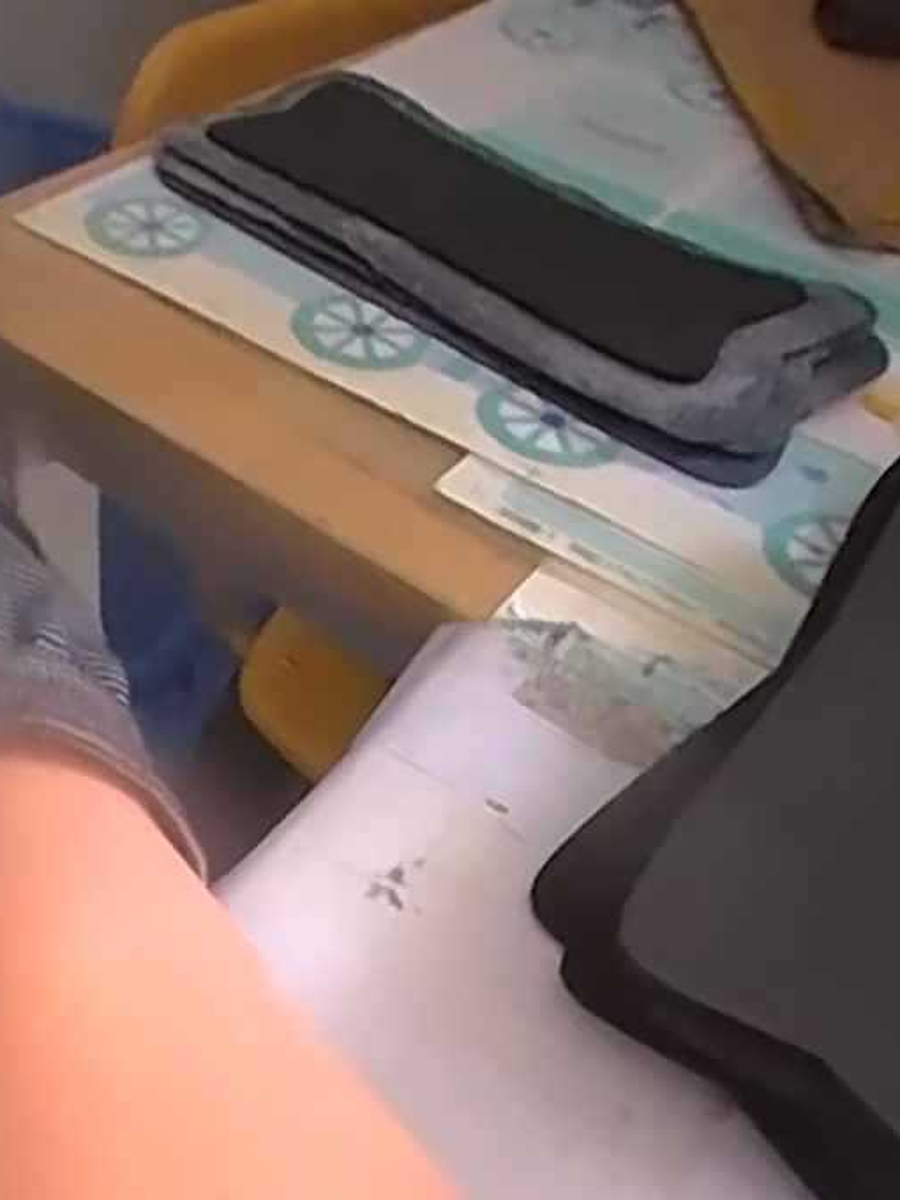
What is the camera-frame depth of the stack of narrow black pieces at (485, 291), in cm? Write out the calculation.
Opposite edges: (184, 127), (823, 409)
Real size parallel to the image plane ≈ 22.2 cm
Apparent size = sqrt((823 - 184)^2 + (409 - 127)^2) = 698 px
Focal length ≈ 1260 px
Depth = focal length * real size / apparent size = 1260 * 22.2 / 698 = 40.1 cm
